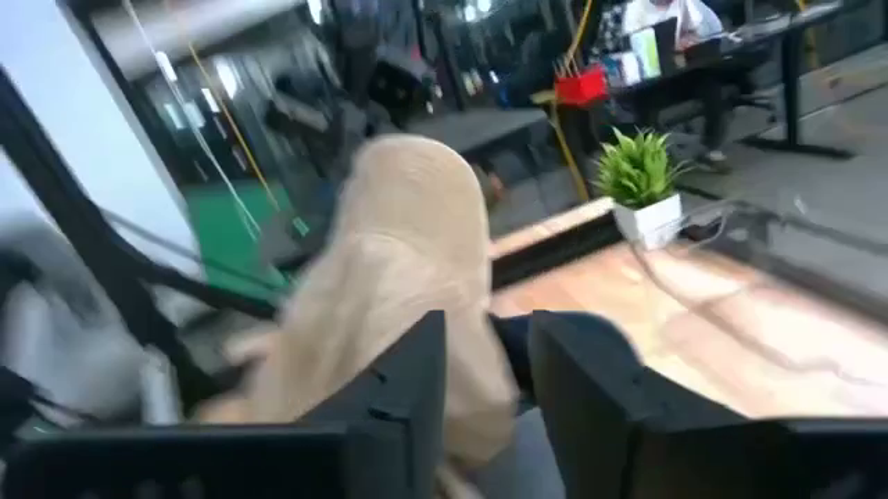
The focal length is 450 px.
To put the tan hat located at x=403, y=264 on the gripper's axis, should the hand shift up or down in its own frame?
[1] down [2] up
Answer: [1] down
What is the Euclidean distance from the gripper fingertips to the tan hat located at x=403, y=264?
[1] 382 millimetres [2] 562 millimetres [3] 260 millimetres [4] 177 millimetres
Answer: [4] 177 millimetres
